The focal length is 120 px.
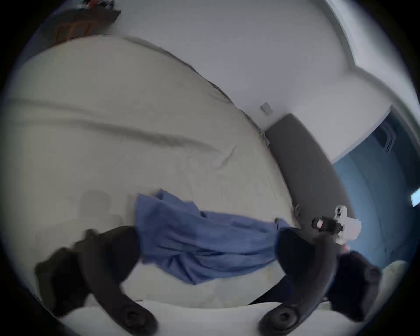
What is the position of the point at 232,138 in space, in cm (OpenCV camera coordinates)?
(10.5, -14.5, 57.1)

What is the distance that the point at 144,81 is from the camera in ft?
0.98

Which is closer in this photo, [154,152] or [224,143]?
[154,152]

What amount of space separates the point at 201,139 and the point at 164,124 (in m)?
0.12

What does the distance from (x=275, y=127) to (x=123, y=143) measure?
5.118 feet

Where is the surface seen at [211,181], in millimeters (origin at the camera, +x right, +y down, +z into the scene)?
(4, 30, 299)

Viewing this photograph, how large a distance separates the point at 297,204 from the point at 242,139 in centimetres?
76.3

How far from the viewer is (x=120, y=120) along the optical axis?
18.5 cm

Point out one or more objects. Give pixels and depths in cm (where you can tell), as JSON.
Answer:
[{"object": "shirt", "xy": [205, 239]}, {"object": "grey padded panel", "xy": [304, 166], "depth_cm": 93.1}]

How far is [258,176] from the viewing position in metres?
0.58

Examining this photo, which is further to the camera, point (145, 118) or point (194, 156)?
point (194, 156)

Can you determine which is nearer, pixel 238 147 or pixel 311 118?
pixel 238 147

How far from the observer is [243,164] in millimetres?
509

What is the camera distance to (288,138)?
3.779 ft

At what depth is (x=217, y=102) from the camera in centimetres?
73.3

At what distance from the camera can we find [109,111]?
0.17 m

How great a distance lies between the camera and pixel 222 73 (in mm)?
1015

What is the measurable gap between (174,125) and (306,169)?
114.2cm
